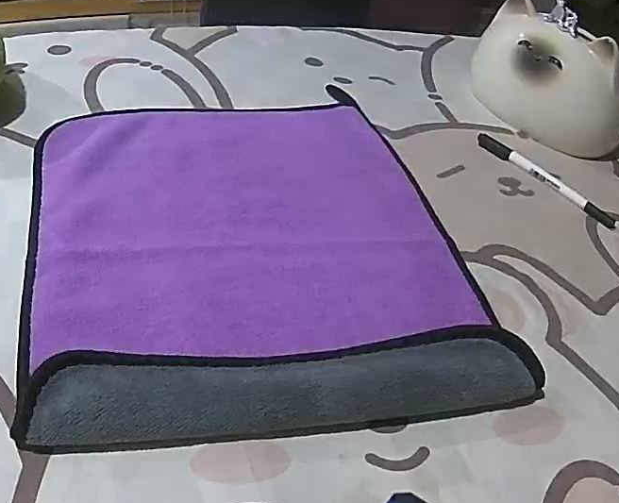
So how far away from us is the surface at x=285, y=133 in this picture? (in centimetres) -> 59.0
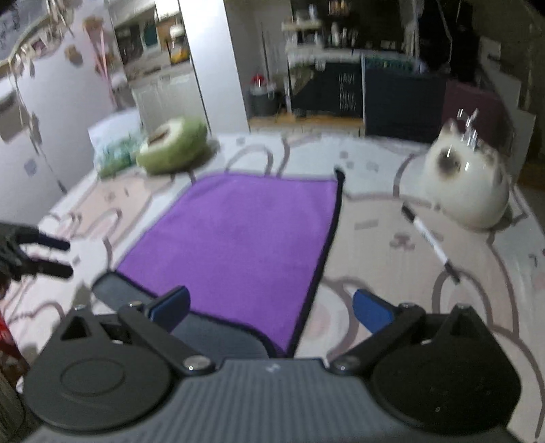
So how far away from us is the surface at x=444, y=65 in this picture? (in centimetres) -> 118.9
